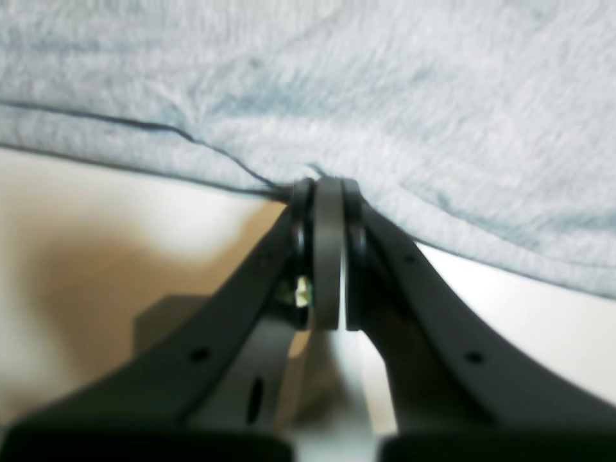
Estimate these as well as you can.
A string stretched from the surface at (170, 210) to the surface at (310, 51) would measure 7.2 centimeters.
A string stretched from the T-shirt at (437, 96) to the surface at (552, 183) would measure 5.4 centimeters.
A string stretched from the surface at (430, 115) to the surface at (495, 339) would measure 8.9 centimeters.
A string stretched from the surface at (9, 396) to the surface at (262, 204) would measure 10.5 centimeters.
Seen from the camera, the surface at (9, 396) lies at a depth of 12.3 centimeters.
